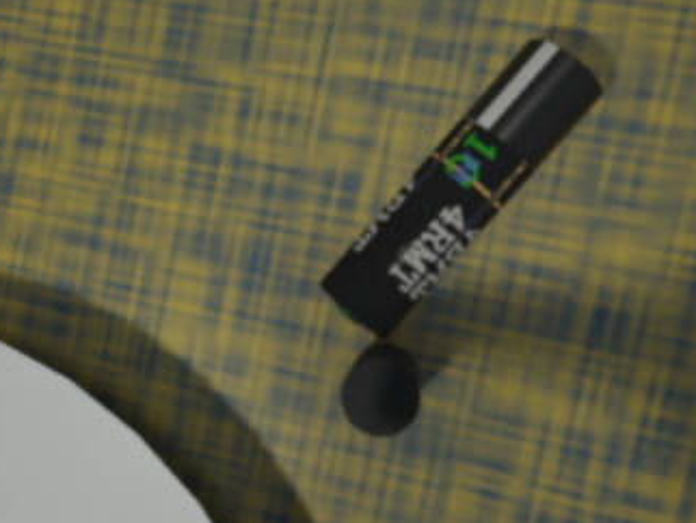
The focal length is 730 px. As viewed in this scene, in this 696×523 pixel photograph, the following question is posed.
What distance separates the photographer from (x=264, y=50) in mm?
168

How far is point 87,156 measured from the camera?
172 millimetres

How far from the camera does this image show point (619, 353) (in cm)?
16.1

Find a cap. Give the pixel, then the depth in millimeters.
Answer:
(381, 392), 139 millimeters

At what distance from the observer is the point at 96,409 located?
149 mm

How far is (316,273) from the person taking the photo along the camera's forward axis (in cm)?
16.7

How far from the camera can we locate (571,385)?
162 mm

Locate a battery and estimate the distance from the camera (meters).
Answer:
(461, 184), 0.146 meters

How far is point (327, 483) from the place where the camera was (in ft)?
0.546

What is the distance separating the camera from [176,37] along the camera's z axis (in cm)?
17.0
